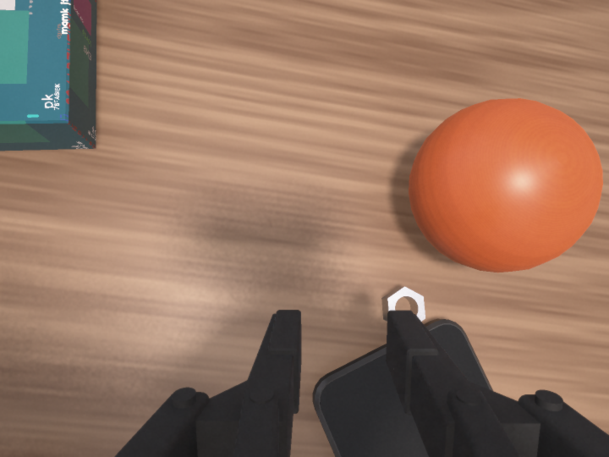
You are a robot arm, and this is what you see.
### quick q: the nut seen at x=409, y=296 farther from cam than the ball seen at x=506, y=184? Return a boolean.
true

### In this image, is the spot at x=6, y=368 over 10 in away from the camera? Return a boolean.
false

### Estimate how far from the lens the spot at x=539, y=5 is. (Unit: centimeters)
around 21.3 cm

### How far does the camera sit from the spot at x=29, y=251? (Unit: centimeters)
around 15.8 cm

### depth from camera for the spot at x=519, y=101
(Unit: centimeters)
around 13.6 cm

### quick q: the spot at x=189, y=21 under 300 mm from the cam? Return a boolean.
true

